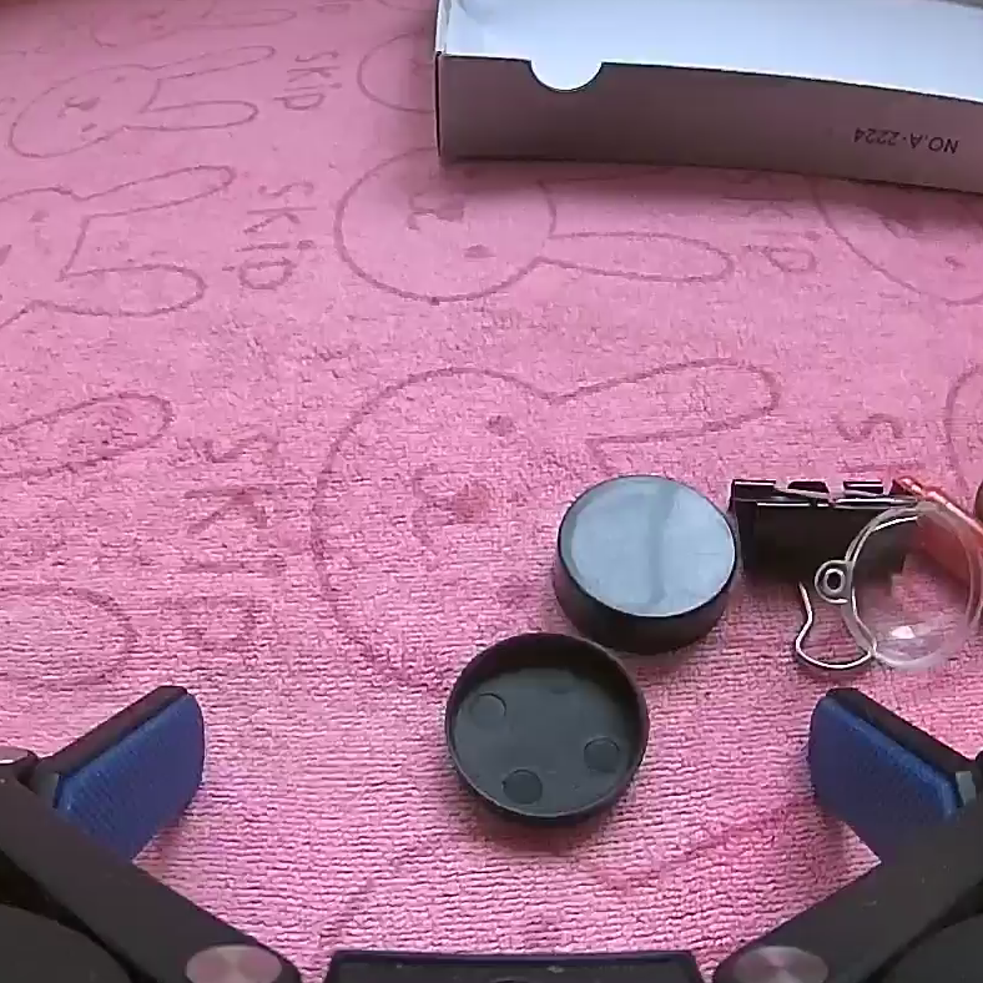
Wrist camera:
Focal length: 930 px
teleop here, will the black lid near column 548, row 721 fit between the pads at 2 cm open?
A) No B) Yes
A)
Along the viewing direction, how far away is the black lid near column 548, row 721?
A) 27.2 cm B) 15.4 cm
B)
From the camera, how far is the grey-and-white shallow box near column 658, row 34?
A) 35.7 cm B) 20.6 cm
A)
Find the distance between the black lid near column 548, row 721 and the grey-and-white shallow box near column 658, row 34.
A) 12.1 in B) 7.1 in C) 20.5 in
A)
